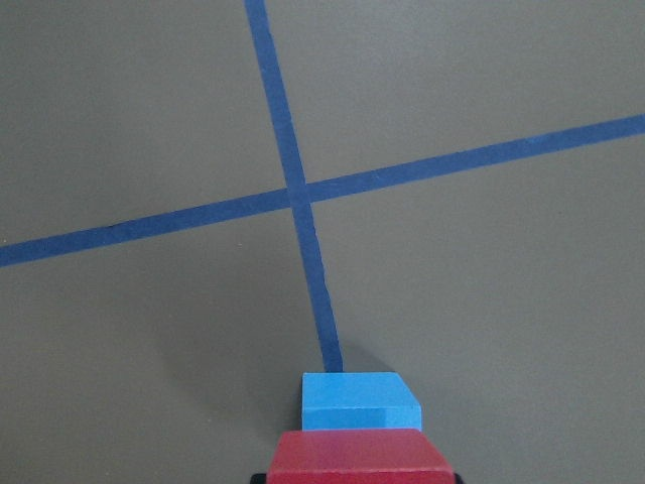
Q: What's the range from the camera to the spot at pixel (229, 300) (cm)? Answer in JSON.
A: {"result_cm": 23.9}
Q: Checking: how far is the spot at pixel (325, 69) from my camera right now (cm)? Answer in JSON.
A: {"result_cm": 23.9}
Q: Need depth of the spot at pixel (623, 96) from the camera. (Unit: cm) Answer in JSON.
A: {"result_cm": 24.5}
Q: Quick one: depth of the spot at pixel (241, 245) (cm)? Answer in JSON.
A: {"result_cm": 23.9}
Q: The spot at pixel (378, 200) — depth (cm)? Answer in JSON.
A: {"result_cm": 24.1}
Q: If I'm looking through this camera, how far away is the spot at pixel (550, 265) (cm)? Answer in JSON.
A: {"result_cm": 24.5}
